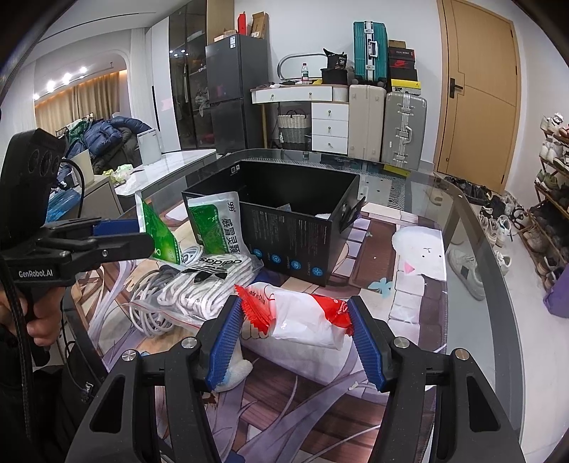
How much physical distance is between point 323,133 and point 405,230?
1.822m

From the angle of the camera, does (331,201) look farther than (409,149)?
No

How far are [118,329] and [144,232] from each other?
0.123 metres

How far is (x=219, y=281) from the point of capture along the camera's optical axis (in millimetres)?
160

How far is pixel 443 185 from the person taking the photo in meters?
0.462

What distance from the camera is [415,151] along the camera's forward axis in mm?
1471

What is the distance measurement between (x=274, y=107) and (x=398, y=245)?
250.0cm

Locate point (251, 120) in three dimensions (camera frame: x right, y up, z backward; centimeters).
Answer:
(-46.8, 136.0, -205.5)

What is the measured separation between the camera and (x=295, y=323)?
0.111m

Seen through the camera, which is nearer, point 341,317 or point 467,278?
point 341,317

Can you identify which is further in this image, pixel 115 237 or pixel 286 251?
pixel 286 251

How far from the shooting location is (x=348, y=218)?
0.727ft

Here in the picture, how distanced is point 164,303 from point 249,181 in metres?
0.231

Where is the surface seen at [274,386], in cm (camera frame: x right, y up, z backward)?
(-1.5, -10.0, -13.5)

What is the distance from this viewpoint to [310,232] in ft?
0.586

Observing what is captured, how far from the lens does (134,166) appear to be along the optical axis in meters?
1.358

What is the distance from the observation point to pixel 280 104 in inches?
84.46

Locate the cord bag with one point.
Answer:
[213,281]

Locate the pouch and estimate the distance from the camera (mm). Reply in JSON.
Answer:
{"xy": [158, 232], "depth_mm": 152}

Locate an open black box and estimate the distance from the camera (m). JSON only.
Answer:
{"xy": [285, 232], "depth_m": 0.190}
